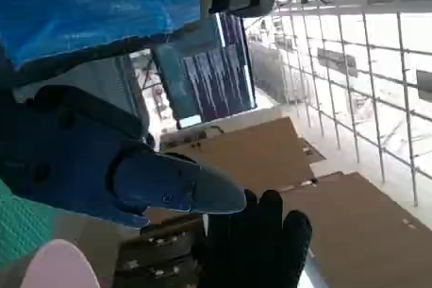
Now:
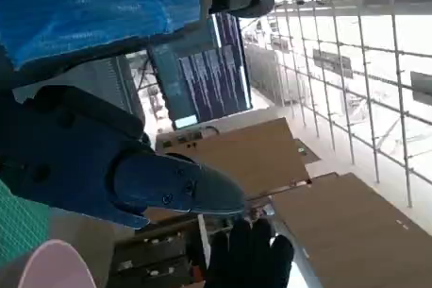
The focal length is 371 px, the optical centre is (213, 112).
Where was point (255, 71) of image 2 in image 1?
[259, 70]
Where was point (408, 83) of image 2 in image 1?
[414, 82]
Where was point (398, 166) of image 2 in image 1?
[404, 165]
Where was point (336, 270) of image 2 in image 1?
[341, 270]
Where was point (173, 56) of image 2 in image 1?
[176, 56]
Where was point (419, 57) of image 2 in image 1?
[424, 55]
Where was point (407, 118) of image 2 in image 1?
[412, 117]
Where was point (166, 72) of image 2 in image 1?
[170, 72]
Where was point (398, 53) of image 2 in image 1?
[403, 51]
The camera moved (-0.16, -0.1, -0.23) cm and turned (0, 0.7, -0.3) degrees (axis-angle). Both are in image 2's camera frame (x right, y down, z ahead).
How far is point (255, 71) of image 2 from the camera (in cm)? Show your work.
Match in image 1: (259, 70)
Lens distortion: small
Corrected for the turn = (259, 70) rotated by (0, -0.7, 0.3) degrees = (255, 70)
Shift in y = 70 - 71 = -1 px, too small to triangulate
Estimated depth ≈ 579.0 cm
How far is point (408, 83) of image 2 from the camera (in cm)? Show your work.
Match in image 1: (414, 82)
Lens distortion: small
Corrected for the turn = (414, 82) rotated by (0, -0.7, 0.3) degrees = (408, 83)
Shift in x = 408 - 408 = 0 px, too small to triangulate
Estimated depth ≈ 321.5 cm
